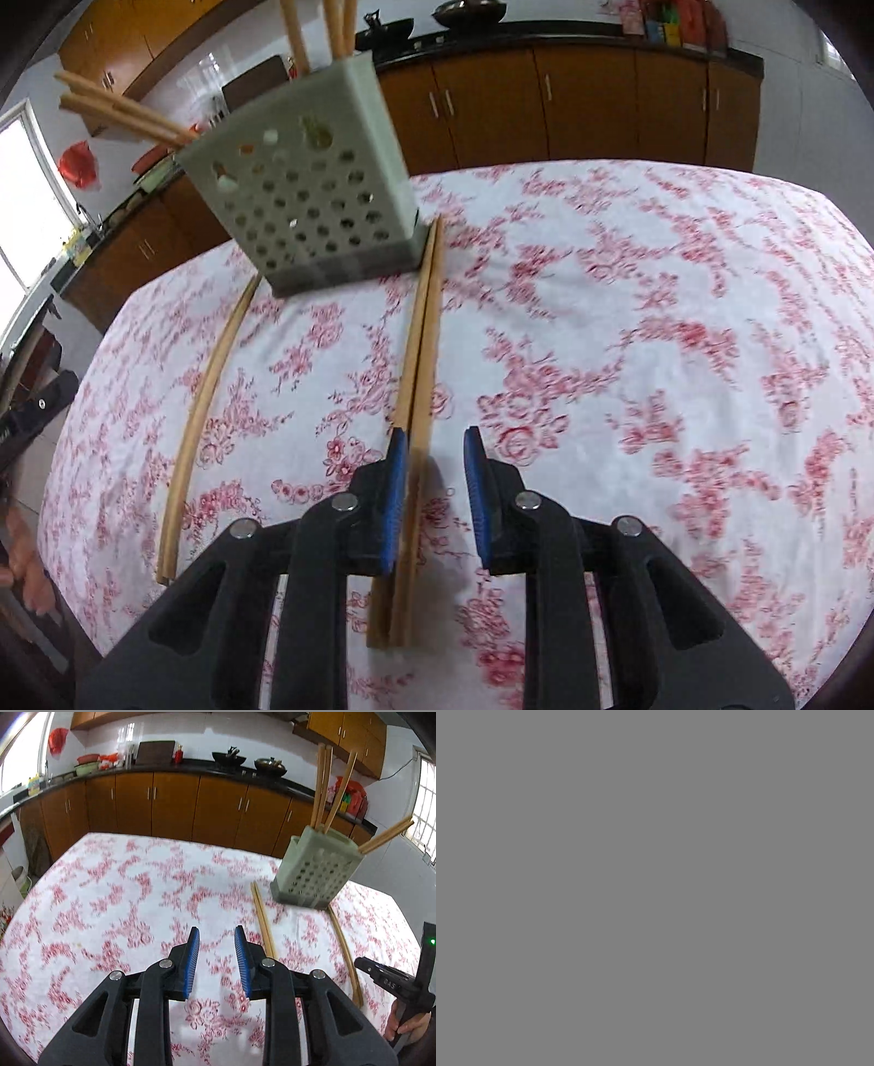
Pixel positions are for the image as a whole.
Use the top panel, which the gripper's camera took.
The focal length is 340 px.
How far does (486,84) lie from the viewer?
3.001 ft

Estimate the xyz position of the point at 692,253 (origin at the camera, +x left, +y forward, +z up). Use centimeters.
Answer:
(-17.5, 17.2, 7.1)

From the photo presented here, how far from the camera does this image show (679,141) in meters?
0.927

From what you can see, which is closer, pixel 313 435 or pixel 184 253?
pixel 313 435

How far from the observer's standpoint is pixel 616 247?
0.190 meters

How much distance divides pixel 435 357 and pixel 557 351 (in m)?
0.061

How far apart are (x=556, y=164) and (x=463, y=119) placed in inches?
41.03

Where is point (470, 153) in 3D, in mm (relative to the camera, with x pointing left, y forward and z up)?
(-138, 1158, 805)

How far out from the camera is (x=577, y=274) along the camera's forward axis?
0.599 feet

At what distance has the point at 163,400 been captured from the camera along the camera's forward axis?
212 mm

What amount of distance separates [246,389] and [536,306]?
0.605 ft

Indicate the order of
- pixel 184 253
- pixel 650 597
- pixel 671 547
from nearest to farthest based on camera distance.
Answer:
pixel 650 597 < pixel 671 547 < pixel 184 253

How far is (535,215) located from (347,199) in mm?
137

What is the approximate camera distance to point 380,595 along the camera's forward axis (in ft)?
0.342

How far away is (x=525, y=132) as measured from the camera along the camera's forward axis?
1062mm

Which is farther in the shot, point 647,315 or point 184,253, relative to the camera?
point 184,253

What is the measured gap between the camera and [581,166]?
0.876 ft
